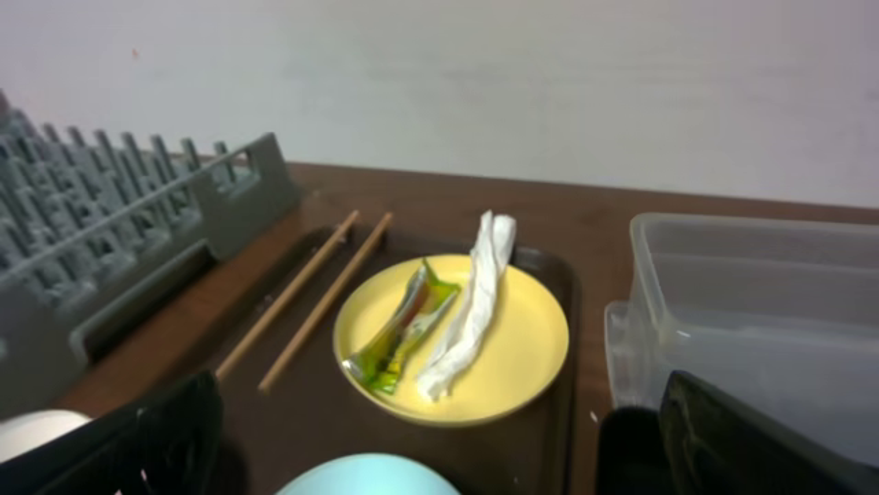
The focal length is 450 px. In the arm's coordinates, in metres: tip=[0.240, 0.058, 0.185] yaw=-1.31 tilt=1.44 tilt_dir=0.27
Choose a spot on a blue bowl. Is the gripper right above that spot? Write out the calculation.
Blue bowl: at (364, 473)
Going straight down, the gripper lands: below the picture
Error right in the picture ~ -0.050 m
Error up in the picture ~ 0.075 m
Picture right, in the arm's axes = (cos(yaw), sin(yaw)) = (cos(-1.31), sin(-1.31)) = (0.258, -0.966)
Picture up, in the arm's axes = (-sin(yaw), cos(yaw)) = (0.966, 0.258)
Move = error right * picture right + error up * picture up = -0.050 * (0.258, -0.966) + 0.075 * (0.966, 0.258) = (0.060, 0.068) m
New position = tip + move = (0.240, 0.058) + (0.060, 0.068) = (0.300, 0.126) m
Distance to move = sqrt(0.060**2 + 0.068**2) = 0.091 m
Lined up (within 0.02 m)? 0.091 >= 0.02, so no
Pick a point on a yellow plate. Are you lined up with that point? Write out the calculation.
Yellow plate: at (517, 365)
Going straight down, the gripper lands: below the picture
Error right in the picture ~ 0.047 m
Error up in the picture ~ 0.181 m
Picture right, in the arm's axes = (cos(yaw), sin(yaw)) = (cos(-1.31), sin(-1.31)) = (0.258, -0.966)
Picture up, in the arm's axes = (-sin(yaw), cos(yaw)) = (0.966, 0.258)
Move = error right * picture right + error up * picture up = 0.047 * (0.258, -0.966) + 0.181 * (0.966, 0.258) = (0.187, 0.001) m
New position = tip + move = (0.240, 0.058) + (0.187, 0.001) = (0.427, 0.059) m
Distance to move = sqrt(0.187**2 + 0.001**2) = 0.187 m
Lined up (within 0.02 m)? 0.187 >= 0.02, so no
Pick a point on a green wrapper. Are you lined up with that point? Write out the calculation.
Green wrapper: at (377, 363)
Going straight down, the gripper lands: below the picture
Error right in the picture ~ -0.058 m
Error up in the picture ~ 0.174 m
Picture right, in the arm's axes = (cos(yaw), sin(yaw)) = (cos(-1.31), sin(-1.31)) = (0.258, -0.966)
Picture up, in the arm's axes = (-sin(yaw), cos(yaw)) = (0.966, 0.258)
Move = error right * picture right + error up * picture up = -0.058 * (0.258, -0.966) + 0.174 * (0.966, 0.258) = (0.153, 0.101) m
New position = tip + move = (0.240, 0.058) + (0.153, 0.101) = (0.393, 0.159) m
Distance to move = sqrt(0.153**2 + 0.101**2) = 0.183 m
Lined up (within 0.02 m)? 0.183 >= 0.02, so no
